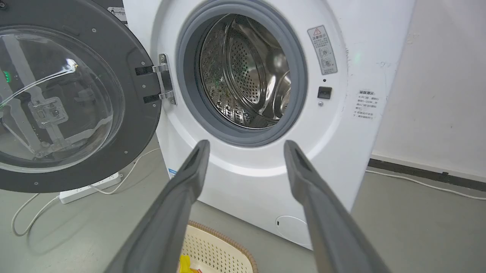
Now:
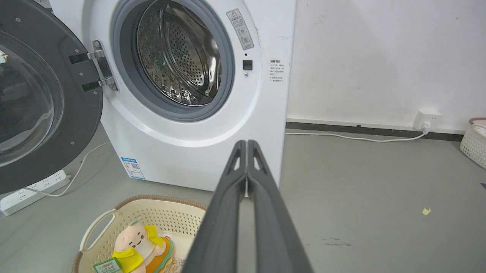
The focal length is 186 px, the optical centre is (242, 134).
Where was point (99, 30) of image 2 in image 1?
[166, 43]
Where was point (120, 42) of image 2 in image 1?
[184, 57]
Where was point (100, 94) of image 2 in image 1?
[158, 107]
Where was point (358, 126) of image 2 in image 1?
[445, 173]
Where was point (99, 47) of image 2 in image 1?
[164, 60]
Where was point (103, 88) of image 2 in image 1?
[162, 101]
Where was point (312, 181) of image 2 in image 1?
[378, 238]
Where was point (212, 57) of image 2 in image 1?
[272, 75]
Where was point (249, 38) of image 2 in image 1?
[332, 62]
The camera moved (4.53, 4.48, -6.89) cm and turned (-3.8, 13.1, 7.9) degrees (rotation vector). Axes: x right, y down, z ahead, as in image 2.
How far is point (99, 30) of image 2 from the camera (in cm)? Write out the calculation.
Match in image 1: (166, 43)
Lens distortion: small
With the camera's turn undone = (166, 43) rotated by (3.8, -13.1, -7.9) degrees = (90, 29)
Parallax in x = 90 − 99 = -9 px, too small to triangulate
Depth by eye ≈ 46.7 cm
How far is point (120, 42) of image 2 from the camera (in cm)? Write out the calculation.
Match in image 1: (184, 57)
Lens distortion: small
With the camera's turn undone = (184, 57) rotated by (3.8, -13.1, -7.9) degrees = (117, 45)
Parallax in x = 117 − 120 = -3 px, too small to triangulate
Depth by eye ≈ 47.5 cm
